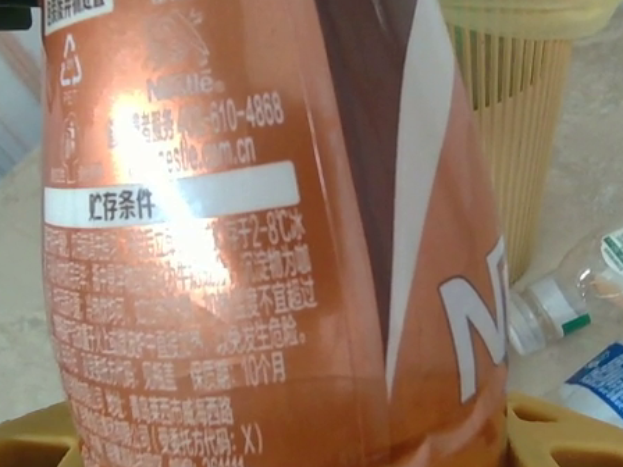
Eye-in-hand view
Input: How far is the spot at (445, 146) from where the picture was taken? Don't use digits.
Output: Six centimetres.
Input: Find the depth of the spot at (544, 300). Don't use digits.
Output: Thirty-six centimetres.
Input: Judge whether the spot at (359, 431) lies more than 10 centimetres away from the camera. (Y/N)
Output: N.
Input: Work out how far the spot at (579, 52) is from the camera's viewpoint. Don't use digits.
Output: Fifty-four centimetres.
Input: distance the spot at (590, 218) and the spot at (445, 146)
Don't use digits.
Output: Forty-two centimetres.
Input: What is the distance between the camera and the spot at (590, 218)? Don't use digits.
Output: Forty-three centimetres.
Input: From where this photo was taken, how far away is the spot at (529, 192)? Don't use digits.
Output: Thirty-two centimetres.
